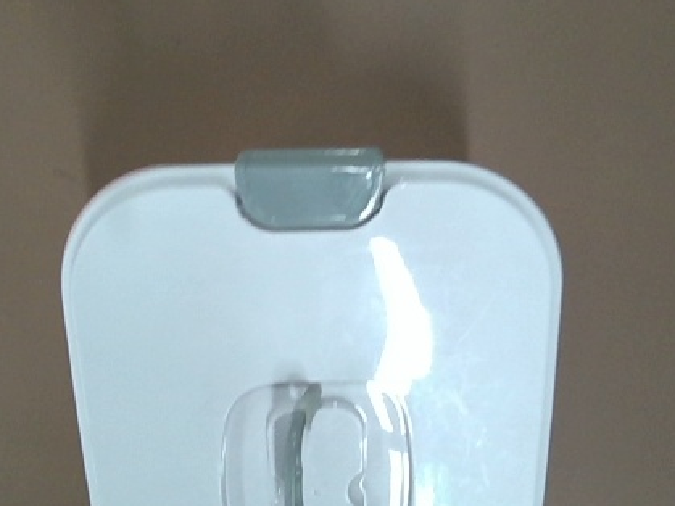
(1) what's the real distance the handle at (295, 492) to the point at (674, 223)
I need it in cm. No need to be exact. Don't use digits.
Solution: Thirty-two centimetres
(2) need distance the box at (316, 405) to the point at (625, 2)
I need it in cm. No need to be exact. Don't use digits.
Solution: Thirty-two centimetres
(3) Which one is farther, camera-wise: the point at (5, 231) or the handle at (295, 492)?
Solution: The point at (5, 231)
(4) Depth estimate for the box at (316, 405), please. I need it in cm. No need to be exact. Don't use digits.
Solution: Thirty centimetres
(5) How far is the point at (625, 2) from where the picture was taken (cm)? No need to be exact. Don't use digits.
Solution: Forty-one centimetres
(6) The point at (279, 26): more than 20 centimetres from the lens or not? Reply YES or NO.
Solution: YES
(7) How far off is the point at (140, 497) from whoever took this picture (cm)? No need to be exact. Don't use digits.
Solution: Thirty-one centimetres
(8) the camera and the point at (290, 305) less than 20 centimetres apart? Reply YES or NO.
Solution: NO
